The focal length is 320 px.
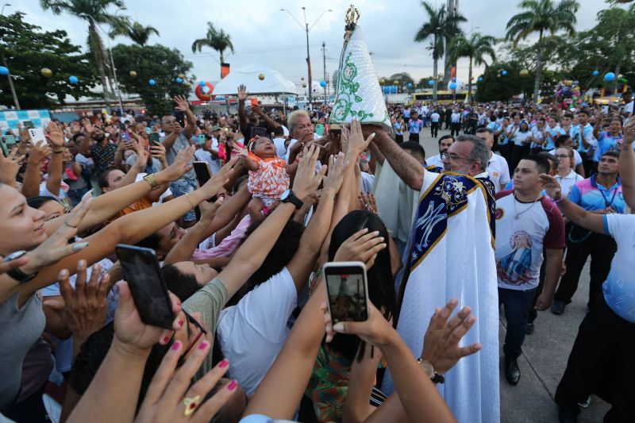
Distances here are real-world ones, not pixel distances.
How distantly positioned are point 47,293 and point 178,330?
1672 millimetres

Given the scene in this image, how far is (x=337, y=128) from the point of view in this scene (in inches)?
104

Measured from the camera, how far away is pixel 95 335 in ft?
3.85

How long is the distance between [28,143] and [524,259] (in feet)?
22.8

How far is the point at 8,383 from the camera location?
143cm

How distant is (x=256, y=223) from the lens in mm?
2295

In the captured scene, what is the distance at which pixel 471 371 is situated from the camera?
193 centimetres

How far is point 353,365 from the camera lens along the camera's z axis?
1318 millimetres

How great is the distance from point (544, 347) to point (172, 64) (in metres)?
42.2

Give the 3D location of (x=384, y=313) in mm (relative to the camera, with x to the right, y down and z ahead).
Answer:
(321, 490, 1541)

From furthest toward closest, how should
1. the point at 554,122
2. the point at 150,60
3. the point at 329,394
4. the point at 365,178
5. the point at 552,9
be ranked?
the point at 150,60, the point at 552,9, the point at 554,122, the point at 365,178, the point at 329,394

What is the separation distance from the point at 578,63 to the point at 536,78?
9.46 m

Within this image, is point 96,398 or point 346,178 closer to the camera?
point 96,398

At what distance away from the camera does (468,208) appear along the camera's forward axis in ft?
6.58

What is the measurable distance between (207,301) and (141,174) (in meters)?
3.41

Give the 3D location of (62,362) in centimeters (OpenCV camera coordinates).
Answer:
(-164, 97, 207)

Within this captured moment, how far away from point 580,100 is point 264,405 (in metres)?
34.1

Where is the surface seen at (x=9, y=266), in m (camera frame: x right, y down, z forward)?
(-1.11, 0.20, 1.16)

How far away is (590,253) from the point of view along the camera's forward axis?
3.79m

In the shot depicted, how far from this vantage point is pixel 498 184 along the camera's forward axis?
478cm

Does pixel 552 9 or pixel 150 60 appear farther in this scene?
pixel 150 60

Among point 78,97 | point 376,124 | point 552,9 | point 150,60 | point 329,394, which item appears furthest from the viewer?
point 150,60

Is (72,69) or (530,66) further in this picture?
(530,66)
